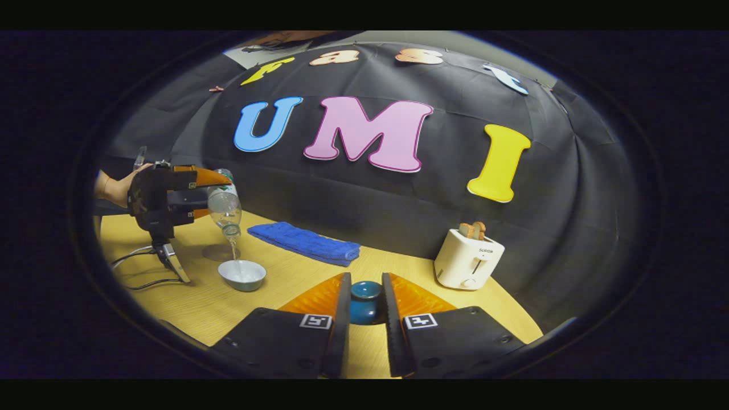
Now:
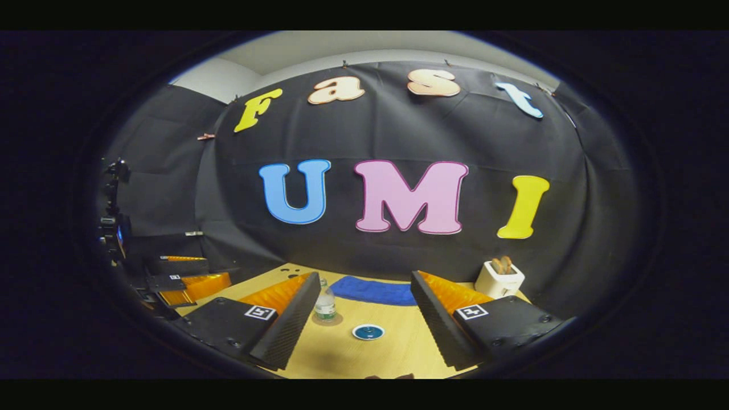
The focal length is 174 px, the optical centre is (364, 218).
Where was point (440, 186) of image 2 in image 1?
[400, 120]
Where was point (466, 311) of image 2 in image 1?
on the gripper
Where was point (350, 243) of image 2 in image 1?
[294, 174]
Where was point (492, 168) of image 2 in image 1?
[461, 113]
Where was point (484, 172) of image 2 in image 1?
[452, 117]
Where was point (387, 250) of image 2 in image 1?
[333, 187]
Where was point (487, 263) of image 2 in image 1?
[454, 230]
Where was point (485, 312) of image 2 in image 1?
on the gripper
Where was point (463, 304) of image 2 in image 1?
on the gripper
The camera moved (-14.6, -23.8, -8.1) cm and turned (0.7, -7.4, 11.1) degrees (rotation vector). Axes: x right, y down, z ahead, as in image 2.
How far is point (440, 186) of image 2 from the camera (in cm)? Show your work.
In image 1: (400, 120)
Lens distortion: too large to triangulate
Depth by eye ≈ 51.1 cm
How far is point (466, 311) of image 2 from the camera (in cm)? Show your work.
In image 1: it moves with the camera, so can't triangulate
Depth by eye ≈ 6.4 cm
